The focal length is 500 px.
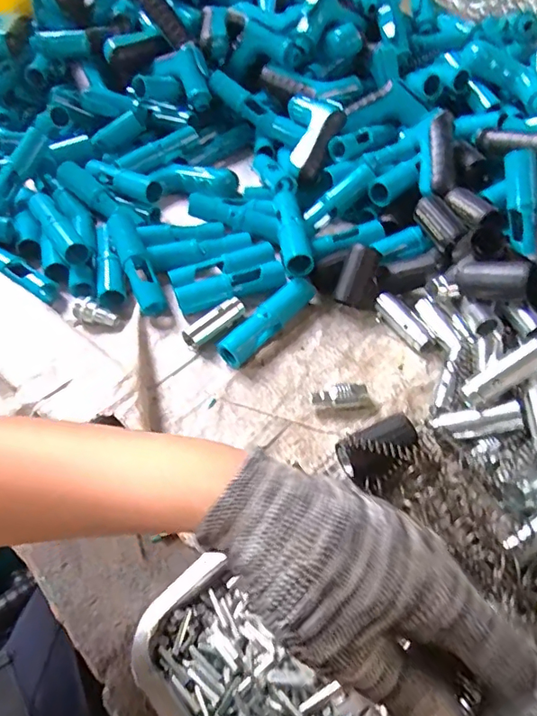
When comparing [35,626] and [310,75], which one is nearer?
[35,626]

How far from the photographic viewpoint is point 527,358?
0.41 meters

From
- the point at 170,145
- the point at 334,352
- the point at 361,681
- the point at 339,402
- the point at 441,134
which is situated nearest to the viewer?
the point at 361,681

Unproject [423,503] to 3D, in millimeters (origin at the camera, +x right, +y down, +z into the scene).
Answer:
(115, 108, 375)

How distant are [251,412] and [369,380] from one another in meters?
0.12

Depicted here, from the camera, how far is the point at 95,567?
0.38 m

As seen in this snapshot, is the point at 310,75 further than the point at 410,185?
Yes

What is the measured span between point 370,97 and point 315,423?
0.46 meters

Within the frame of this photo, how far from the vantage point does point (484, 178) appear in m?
0.61

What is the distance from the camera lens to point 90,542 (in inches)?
15.55

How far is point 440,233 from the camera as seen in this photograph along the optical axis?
1.754ft

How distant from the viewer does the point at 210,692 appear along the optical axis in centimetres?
31.4

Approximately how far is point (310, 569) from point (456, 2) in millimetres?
1181

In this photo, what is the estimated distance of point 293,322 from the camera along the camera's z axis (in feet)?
1.75

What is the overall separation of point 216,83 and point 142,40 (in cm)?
14.1

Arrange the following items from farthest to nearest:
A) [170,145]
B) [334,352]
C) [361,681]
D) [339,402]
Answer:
[170,145]
[334,352]
[339,402]
[361,681]

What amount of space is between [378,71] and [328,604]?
70.9 cm

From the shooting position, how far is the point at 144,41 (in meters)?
0.74

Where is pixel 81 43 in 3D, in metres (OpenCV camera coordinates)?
(-0.278, -0.467, 0.750)

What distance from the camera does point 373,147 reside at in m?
0.64

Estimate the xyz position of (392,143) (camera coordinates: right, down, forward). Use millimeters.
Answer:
(159, -275, 648)

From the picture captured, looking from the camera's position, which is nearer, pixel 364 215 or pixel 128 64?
pixel 364 215

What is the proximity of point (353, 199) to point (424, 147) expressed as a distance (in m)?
0.10
